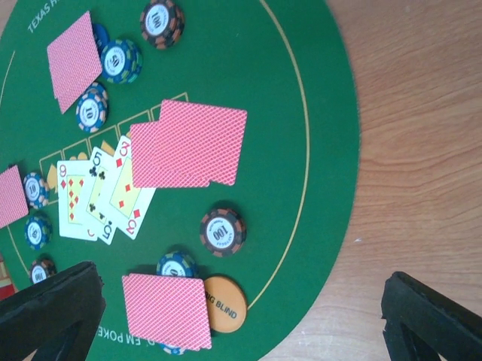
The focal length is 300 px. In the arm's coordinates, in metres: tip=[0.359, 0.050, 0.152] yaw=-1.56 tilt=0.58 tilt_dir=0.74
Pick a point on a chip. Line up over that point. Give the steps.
Chip: pixel (223, 229)
Going straight down, the gripper lands at: (320, 220)
Gap right in the picture ≈ -0.076 m
Gap up in the picture ≈ -0.011 m
Picture right, in the arm's axes = (cos(yaw), sin(yaw)) = (cos(-1.56), sin(-1.56)) = (0.011, -1.000)
Picture up, in the arm's axes = (-sin(yaw), cos(yaw)) = (1.000, 0.011)
Move = gap right × picture right + gap up × picture up = -0.076 × (0.011, -1.000) + (-0.011) × (1.000, 0.011) = (-0.012, 0.076) m
Goal = tip + move = (0.359, 0.050) + (-0.012, 0.076) = (0.347, 0.126) m
Distance to move = √((-0.012)² + 0.076²) = 0.077 m
Lined up before the move (within 0.02 m)? 0.077 ≥ 0.02, so no
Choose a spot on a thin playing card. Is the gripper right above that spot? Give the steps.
Thin playing card: pixel (126, 202)
Going straight down, the gripper lands at: (320, 220)
Gap right in the picture ≈ -0.193 m
Gap up in the picture ≈ 0.004 m
Picture right, in the arm's axes = (cos(yaw), sin(yaw)) = (cos(-1.56), sin(-1.56)) = (0.011, -1.000)
Picture up, in the arm's axes = (-sin(yaw), cos(yaw)) = (1.000, 0.011)
Move = gap right × picture right + gap up × picture up = -0.193 × (0.011, -1.000) + 0.004 × (1.000, 0.011) = (0.002, 0.193) m
Goal = tip + move = (0.359, 0.050) + (0.002, 0.193) = (0.361, 0.243) m
Distance to move = √(0.002² + 0.193²) = 0.193 m
Lined up (within 0.02 m)? 0.193 ≥ 0.02, so no
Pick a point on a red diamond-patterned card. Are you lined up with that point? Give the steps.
Red diamond-patterned card: pixel (166, 308)
Going straight down, the gripper lands at: (320, 220)
Gap right in the picture ≈ -0.137 m
Gap up in the picture ≈ -0.092 m
Picture right, in the arm's axes = (cos(yaw), sin(yaw)) = (cos(-1.56), sin(-1.56)) = (0.011, -1.000)
Picture up, in the arm's axes = (-sin(yaw), cos(yaw)) = (1.000, 0.011)
Move = gap right × picture right + gap up × picture up = -0.137 × (0.011, -1.000) + (-0.092) × (1.000, 0.011) = (-0.094, 0.136) m
Goal = tip + move = (0.359, 0.050) + (-0.094, 0.136) = (0.265, 0.186) m
Distance to move = √((-0.094)² + 0.136²) = 0.165 m
Lined up (within 0.02 m)? 0.165 ≥ 0.02, so no
